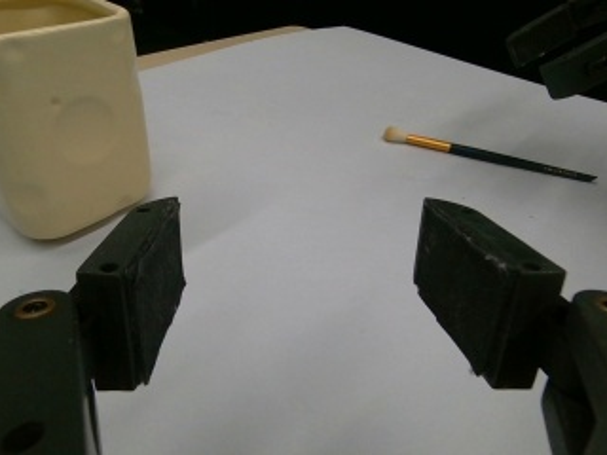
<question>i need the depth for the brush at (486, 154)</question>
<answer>About 13.4 inches from the camera.</answer>
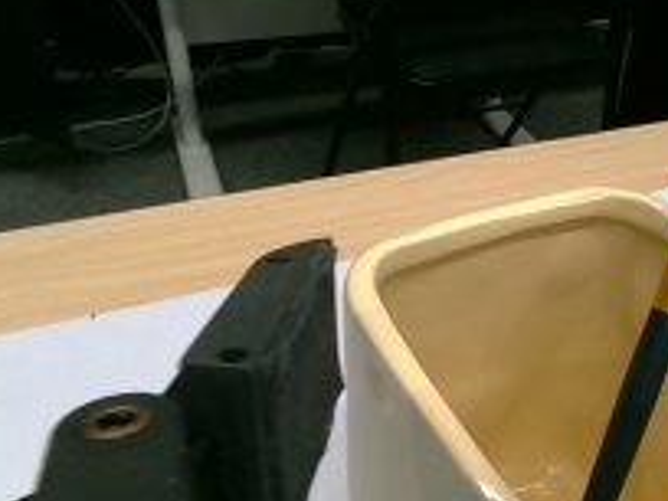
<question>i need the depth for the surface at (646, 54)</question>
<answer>About 50.2 inches from the camera.</answer>
